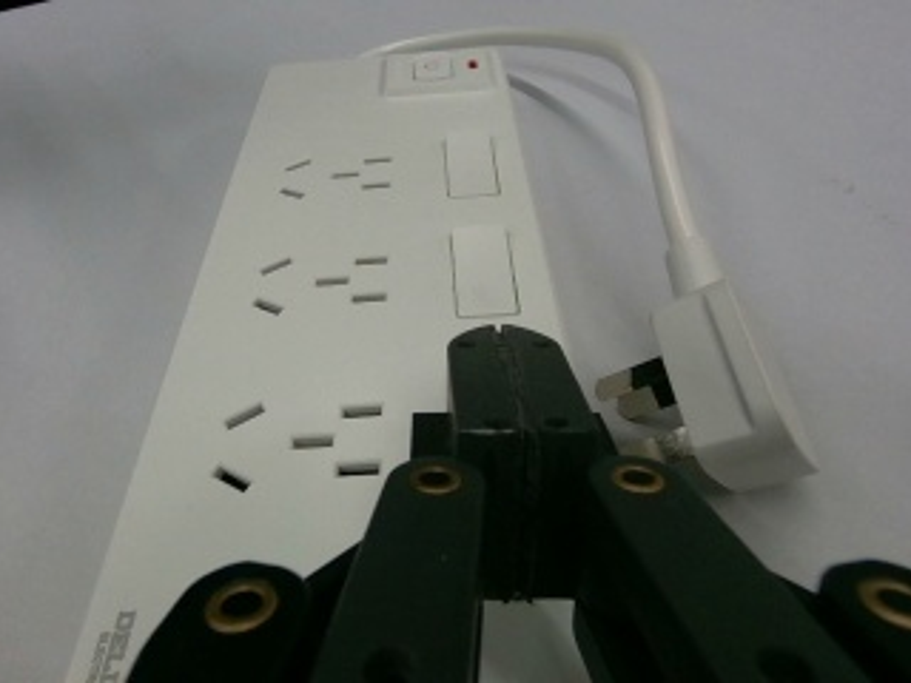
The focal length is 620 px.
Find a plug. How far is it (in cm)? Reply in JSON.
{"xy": [713, 377], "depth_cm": 11.0}
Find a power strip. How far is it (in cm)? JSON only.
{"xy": [374, 254], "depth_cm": 14.9}
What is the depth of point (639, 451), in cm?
13.3
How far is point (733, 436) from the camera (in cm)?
10.4
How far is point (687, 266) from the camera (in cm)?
13.2
